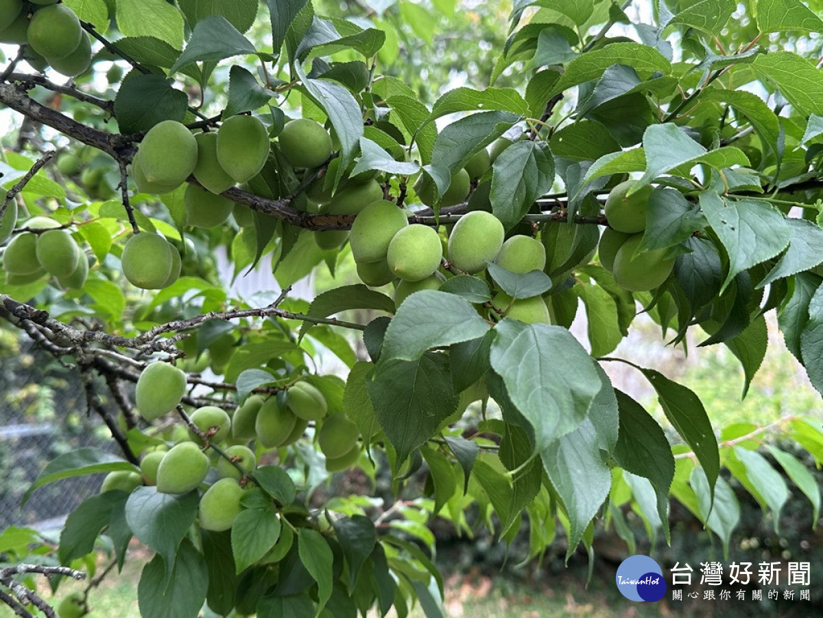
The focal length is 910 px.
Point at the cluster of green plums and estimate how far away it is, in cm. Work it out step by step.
Pixel: (630, 239)
Endpoints: (621, 182), (641, 291)
Apparent span = sqrt((641 - 621)^2 + (291 - 182)^2) = 111 px
True span ≈ 5.7 cm
Depth = focal length * true span / apparent span = 910 * 5.7 / 111 = 46.7 cm
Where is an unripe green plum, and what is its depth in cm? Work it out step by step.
Pixel: (242, 147)
Endpoints: (241, 181), (243, 115)
Apparent span = sqrt((243 - 241)^2 + (181 - 115)^2) = 66 px
True span ≈ 3.6 cm
Depth = focal length * true span / apparent span = 910 * 3.6 / 66 = 49.6 cm
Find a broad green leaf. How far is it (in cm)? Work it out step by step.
Pixel: (542, 375)
Endpoints: (506, 318), (575, 427)
Apparent span = sqrt((575 - 506)^2 + (427 - 318)^2) = 129 px
True span ≈ 5.4 cm
Depth = focal length * true span / apparent span = 910 * 5.4 / 129 = 38.1 cm
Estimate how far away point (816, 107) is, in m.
0.47
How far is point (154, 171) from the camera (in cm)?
49.9
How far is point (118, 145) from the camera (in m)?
0.54
